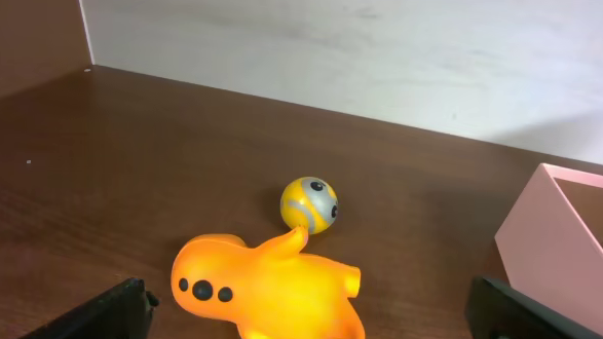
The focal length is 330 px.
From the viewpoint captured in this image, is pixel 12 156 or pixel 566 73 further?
pixel 566 73

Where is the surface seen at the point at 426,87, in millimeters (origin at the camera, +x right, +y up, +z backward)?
(212, 138, -560)

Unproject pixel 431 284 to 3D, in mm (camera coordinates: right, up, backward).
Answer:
(122, -107, -304)

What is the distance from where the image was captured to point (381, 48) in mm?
545

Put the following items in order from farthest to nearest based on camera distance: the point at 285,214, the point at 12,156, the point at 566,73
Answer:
the point at 566,73 > the point at 12,156 > the point at 285,214

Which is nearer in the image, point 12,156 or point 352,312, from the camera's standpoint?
point 352,312

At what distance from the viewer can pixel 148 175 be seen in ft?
1.298

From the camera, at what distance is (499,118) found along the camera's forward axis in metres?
0.559

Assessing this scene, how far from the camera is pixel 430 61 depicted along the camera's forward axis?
53.7cm

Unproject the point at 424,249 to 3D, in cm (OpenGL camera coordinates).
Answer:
(12.8, -8.3, -34.0)

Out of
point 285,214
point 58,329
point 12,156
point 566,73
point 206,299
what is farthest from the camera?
point 566,73

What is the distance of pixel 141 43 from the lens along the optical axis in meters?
0.630

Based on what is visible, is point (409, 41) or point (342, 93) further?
point (342, 93)

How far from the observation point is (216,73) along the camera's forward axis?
2.057 feet

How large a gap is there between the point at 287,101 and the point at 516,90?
0.388m

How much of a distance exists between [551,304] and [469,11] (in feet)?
1.389

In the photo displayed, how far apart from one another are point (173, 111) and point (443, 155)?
0.433 metres

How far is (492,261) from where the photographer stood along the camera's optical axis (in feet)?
1.104

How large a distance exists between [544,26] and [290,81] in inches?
15.85

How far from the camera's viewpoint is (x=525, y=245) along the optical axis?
0.305 meters

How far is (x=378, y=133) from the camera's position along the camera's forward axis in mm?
558

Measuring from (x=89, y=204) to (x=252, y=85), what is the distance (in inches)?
14.23

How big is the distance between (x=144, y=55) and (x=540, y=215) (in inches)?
26.41
